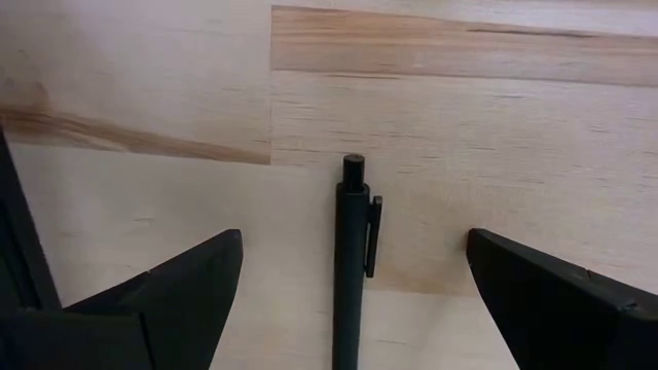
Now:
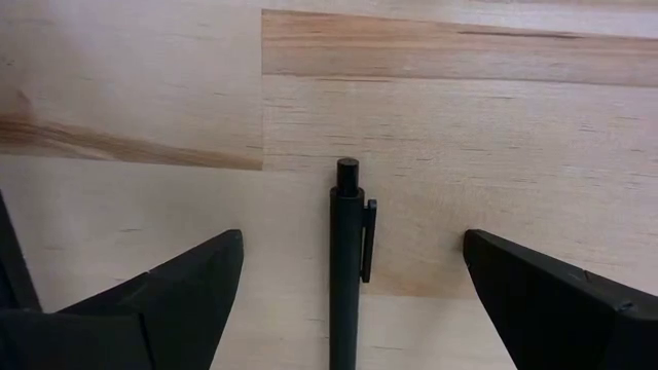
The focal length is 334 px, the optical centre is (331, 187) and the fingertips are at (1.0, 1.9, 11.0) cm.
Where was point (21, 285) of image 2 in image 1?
[40, 269]
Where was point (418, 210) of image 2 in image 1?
[424, 207]
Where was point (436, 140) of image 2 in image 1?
[443, 138]
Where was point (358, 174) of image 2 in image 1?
[364, 170]
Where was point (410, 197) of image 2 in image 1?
[416, 195]
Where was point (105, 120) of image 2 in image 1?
[117, 113]
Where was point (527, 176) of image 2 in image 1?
[535, 176]
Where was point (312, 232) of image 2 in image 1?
[317, 227]
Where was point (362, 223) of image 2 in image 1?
[367, 219]
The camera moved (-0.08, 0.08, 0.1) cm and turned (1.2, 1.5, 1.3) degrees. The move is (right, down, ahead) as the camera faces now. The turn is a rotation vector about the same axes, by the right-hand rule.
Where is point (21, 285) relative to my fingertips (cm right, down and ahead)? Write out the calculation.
Match in image 1: (40, 269)
Lens distortion: small
Without the rotation = (40, 269) rotated by (-1.2, -1.5, -1.3) degrees = (25, 285)
Shift in x = 25 − 21 = 4 px, too small to triangulate
Depth by eye ≈ 11.1 cm
Right of the camera = (x − centre x) × depth ÷ focal length = (21 − 331) × 11.1 ÷ 334 = -10.3 cm
Down from the camera = (y − centre y) × depth ÷ focal length = (285 − 187) × 11.1 ÷ 334 = 3.3 cm
Offset = (right, down, depth) − fingertips = (-10.3, 3.3, 11.1) − (1.0, 1.9, 11.0) = (-11.3, 1.4, 0.1) cm
Between the fingers? no
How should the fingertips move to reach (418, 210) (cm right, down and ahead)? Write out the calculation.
Match in image 1: (424, 207)
Lens distortion: small
Without the rotation = (424, 207) rotated by (-1.2, -1.5, -1.3) degrees = (415, 212)
Shift in x = 415 − 418 = -3 px, too small to triangulate
Depth by eye ≈ 10.7 cm
Right of the camera = (x − centre x) × depth ÷ focal length = (418 − 331) × 10.7 ÷ 334 = 2.8 cm
Down from the camera = (y − centre y) × depth ÷ focal length = (210 − 187) × 10.7 ÷ 334 = 0.7 cm
Offset = (right, down, depth) − fingertips = (2.8, 0.7, 10.7) − (1.0, 1.9, 11.0) = (1.8, -1.2, -0.3) cm
Between the fingers? maybe
